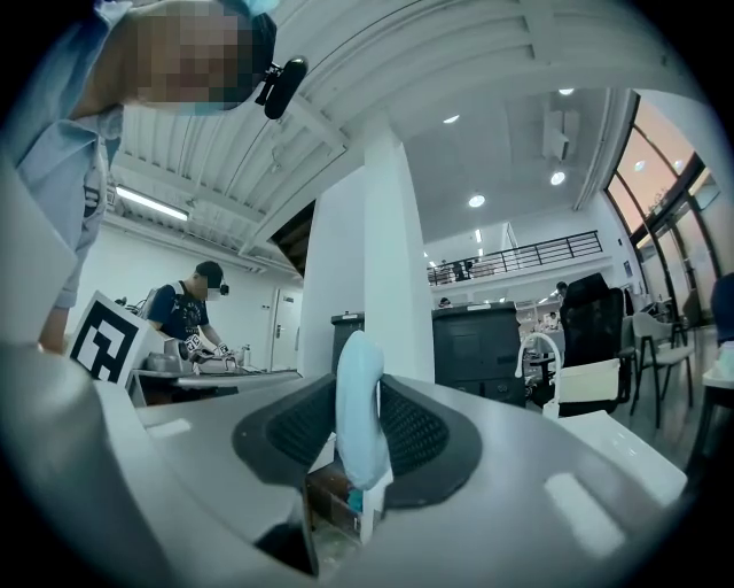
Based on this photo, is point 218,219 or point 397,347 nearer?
point 397,347

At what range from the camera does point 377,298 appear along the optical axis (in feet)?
2.208

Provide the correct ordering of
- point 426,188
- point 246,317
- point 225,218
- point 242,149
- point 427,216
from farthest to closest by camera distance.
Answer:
point 427,216 > point 426,188 > point 246,317 > point 225,218 > point 242,149

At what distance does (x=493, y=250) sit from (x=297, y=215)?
6233mm

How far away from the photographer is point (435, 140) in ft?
10.283

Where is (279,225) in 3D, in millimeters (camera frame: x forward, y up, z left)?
(2194, 913, 1220)

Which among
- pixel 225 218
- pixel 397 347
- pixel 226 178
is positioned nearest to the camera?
pixel 397 347

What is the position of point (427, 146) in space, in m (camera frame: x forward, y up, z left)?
(3.304, 3.447, -1.448)

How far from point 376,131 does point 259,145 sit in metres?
1.205

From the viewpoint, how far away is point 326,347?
4.269 feet

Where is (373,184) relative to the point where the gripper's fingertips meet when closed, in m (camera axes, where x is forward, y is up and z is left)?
(0.742, 0.628, -0.044)

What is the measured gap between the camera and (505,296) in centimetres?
443.1

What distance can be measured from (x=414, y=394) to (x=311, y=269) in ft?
4.771

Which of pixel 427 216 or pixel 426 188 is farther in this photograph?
pixel 427 216

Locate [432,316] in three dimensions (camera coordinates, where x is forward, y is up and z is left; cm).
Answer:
(96.9, -14.9, -38.8)

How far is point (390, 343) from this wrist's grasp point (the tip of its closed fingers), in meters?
0.516

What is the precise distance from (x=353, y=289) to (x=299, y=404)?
1.626 m

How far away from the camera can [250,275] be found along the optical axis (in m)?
3.523

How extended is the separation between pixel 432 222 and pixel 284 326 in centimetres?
590.6

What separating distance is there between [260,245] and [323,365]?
96.78 inches

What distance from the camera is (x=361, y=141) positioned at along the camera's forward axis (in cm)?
115.1

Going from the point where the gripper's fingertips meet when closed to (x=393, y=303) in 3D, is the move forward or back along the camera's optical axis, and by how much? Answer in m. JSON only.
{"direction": "forward", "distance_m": 0.518}

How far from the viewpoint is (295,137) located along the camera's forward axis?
123.7 cm

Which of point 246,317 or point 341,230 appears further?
point 246,317

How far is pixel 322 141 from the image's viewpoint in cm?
131.8

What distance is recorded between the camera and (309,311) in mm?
1313

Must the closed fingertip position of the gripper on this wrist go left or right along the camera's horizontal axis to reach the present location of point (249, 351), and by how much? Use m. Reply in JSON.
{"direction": "left", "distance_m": 1.074}
